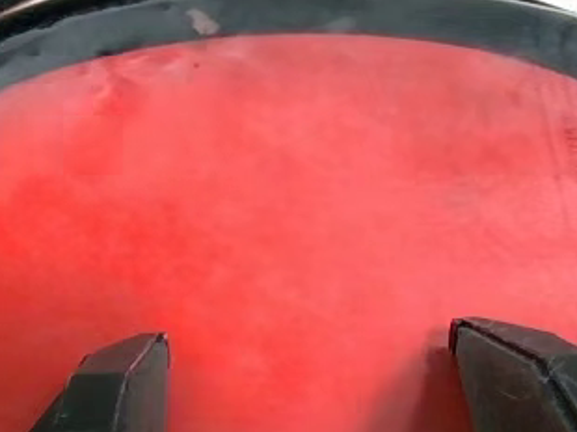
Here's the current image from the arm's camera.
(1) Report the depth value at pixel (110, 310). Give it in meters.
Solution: 0.119 meters
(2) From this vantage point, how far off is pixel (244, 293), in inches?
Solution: 4.7 inches
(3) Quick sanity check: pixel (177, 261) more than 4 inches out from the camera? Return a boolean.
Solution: true
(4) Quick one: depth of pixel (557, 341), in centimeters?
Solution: 8.9 centimeters
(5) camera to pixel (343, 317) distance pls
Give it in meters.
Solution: 0.117 meters
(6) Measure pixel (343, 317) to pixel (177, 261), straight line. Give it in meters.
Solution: 0.030 meters
